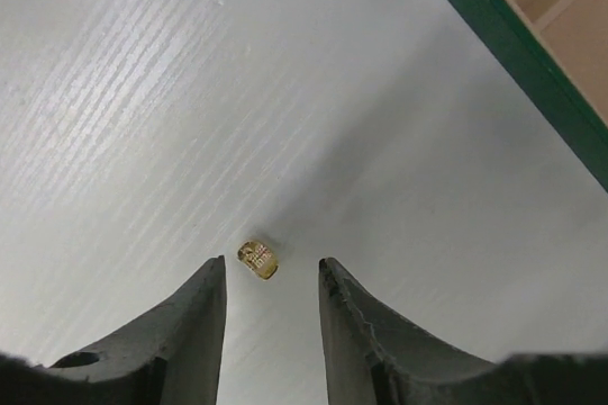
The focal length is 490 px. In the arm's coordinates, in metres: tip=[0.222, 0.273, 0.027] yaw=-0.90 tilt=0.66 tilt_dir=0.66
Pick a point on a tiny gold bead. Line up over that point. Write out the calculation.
Tiny gold bead: at (259, 259)
Spot straight below the gripper: (271, 250)
Gap right in the picture ≈ -0.004 m
Gap up in the picture ≈ -0.003 m
Picture right, in the arm's axes = (cos(yaw), sin(yaw)) = (cos(-0.90), sin(-0.90)) = (0.622, -0.783)
Picture up, in the arm's axes = (-sin(yaw), cos(yaw)) = (0.783, 0.622)
Move = gap right × picture right + gap up × picture up = -0.004 × (0.622, -0.783) + (-0.003) × (0.783, 0.622) = (-0.005, 0.001) m
Target = tip + move = (0.222, 0.273) + (-0.005, 0.001) = (0.217, 0.274) m
Length of the move = √((-0.005)² + 0.001²) = 0.005 m
Lined up before moving (within 0.02 m)? 0.005 < 0.02, so yes
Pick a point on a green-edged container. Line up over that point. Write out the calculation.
Green-edged container: at (566, 84)
Spot straight below the gripper: (271, 250)
Gap right in the picture ≈ 0.082 m
Gap up in the picture ≈ 0.054 m
Picture right, in the arm's axes = (cos(yaw), sin(yaw)) = (cos(-0.90), sin(-0.90)) = (0.622, -0.783)
Picture up, in the arm's axes = (-sin(yaw), cos(yaw)) = (0.783, 0.622)
Move = gap right × picture right + gap up × picture up = 0.082 × (0.622, -0.783) + 0.054 × (0.783, 0.622) = (0.093, -0.031) m
Target = tip + move = (0.222, 0.273) + (0.093, -0.031) = (0.315, 0.242) m
Length of the move = √(0.093² + (-0.031)²) = 0.098 m
Lined up before moving (within 0.02 m)? 0.098 ≥ 0.02, so no
